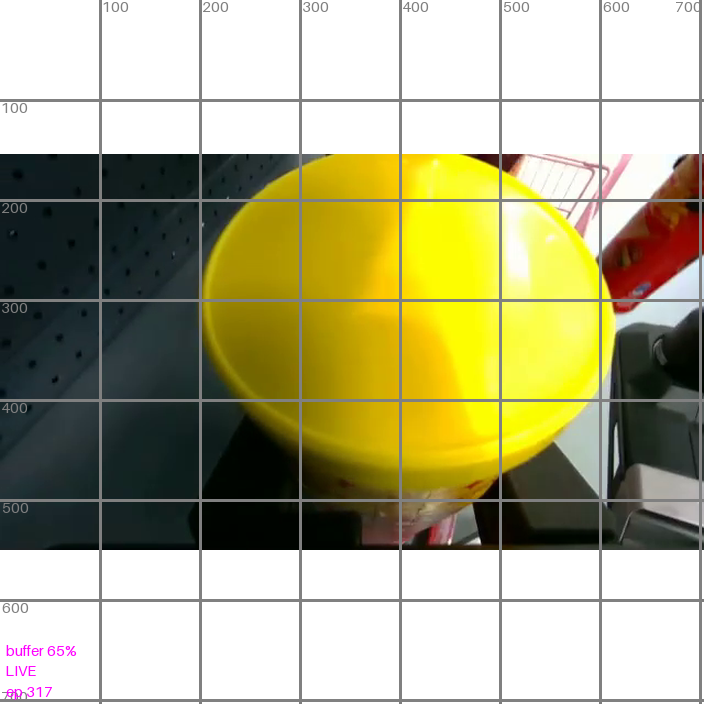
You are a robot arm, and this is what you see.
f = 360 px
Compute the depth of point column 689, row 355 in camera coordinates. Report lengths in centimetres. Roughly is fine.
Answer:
approx. 41 centimetres
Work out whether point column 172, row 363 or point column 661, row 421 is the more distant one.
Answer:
point column 661, row 421
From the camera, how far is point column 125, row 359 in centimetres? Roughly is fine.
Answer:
approx. 30 centimetres
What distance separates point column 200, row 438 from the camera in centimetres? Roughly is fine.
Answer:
approx. 26 centimetres
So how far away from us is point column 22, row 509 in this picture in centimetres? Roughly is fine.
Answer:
approx. 24 centimetres
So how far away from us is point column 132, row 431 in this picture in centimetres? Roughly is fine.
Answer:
approx. 27 centimetres
